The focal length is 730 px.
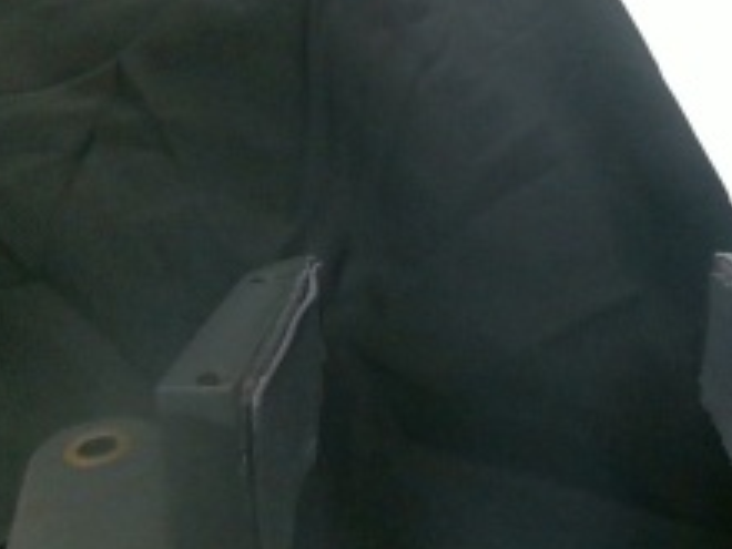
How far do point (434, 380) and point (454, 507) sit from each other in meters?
0.024

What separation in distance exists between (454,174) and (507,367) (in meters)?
0.052

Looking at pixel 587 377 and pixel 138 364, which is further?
pixel 138 364

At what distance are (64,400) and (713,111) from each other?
153 mm

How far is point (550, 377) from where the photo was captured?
0.120m

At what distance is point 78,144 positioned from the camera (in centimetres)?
18.9

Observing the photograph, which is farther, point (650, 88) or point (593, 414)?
point (650, 88)

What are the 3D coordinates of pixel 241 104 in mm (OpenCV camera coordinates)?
(-30, -42, 183)

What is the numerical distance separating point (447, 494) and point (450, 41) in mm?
113

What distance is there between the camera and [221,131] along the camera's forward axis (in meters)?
0.180

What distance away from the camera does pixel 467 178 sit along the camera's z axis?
157 millimetres

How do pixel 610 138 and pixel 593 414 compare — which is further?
pixel 610 138

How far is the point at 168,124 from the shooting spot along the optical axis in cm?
18.5

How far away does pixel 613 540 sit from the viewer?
101 mm

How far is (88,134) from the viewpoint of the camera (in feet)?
0.624

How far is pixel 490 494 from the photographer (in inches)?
4.49

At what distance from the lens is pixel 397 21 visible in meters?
0.186

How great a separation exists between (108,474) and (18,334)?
4.68 inches

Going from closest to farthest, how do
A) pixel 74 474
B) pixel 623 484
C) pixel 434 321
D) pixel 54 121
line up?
1. pixel 74 474
2. pixel 623 484
3. pixel 434 321
4. pixel 54 121

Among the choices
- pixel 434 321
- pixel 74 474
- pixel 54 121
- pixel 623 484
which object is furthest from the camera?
pixel 54 121

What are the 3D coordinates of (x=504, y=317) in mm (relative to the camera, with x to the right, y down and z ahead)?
(26, 8, 131)

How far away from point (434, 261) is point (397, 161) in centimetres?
3.0

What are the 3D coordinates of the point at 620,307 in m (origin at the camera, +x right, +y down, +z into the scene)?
(0.046, 0.006, 0.126)
